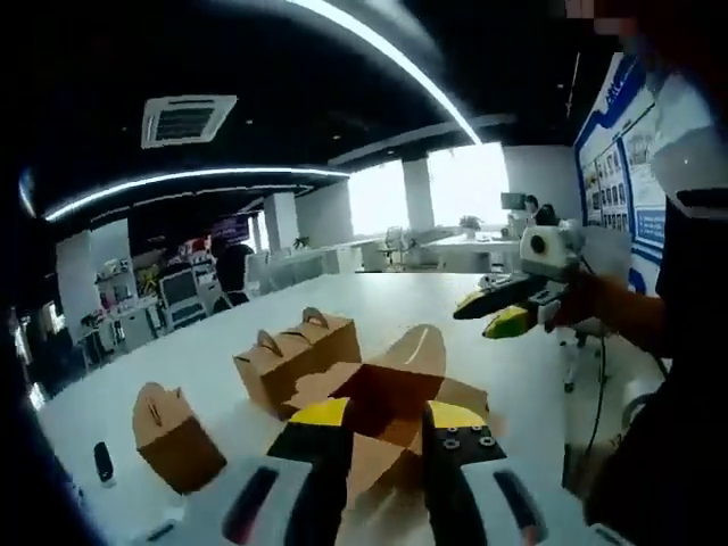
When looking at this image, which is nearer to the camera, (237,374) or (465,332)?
(237,374)

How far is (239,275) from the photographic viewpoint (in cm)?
215.8

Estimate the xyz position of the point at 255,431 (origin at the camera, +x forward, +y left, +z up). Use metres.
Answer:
(0.250, 0.168, -0.186)

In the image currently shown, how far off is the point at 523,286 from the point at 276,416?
376 millimetres

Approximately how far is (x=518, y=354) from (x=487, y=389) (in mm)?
144

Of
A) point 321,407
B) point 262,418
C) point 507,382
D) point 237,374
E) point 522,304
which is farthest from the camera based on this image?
point 237,374

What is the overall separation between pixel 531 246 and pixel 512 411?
0.22 metres

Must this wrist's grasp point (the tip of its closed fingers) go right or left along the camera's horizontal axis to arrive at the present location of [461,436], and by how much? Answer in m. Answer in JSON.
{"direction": "right", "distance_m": 0.034}

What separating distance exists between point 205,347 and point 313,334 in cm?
41.4

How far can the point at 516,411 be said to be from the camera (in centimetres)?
25.7

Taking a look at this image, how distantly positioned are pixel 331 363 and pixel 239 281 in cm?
226.2

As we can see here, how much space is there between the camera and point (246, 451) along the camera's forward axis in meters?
0.21

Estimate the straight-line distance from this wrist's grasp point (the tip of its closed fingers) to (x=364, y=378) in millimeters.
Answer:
154

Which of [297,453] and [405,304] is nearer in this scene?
[297,453]

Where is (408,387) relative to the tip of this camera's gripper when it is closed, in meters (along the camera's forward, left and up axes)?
(0.119, -0.033, -0.051)

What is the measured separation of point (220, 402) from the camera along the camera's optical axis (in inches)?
11.92

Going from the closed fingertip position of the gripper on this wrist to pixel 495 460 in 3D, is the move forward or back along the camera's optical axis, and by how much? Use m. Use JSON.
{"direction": "back", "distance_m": 0.065}

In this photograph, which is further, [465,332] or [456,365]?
[465,332]

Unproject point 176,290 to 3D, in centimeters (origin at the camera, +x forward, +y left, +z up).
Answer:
(179.9, 209.2, 2.3)

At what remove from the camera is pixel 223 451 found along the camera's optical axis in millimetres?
202

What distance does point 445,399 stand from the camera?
20.4cm

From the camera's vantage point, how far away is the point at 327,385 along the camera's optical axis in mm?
238

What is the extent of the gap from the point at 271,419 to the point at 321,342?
142 millimetres

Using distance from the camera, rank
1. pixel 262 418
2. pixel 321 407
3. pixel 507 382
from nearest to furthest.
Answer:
pixel 321 407 → pixel 262 418 → pixel 507 382

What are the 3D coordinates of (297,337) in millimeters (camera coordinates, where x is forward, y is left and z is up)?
(361, 132, -71)

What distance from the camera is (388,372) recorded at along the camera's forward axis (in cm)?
25.4

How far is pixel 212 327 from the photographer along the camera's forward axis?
0.70 meters
